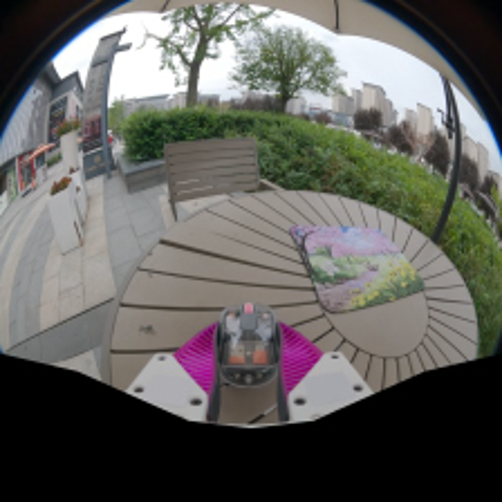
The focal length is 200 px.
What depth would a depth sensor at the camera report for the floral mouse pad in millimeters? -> Roughly 313 millimetres.
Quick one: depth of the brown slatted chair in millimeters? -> Estimated at 901 millimetres.
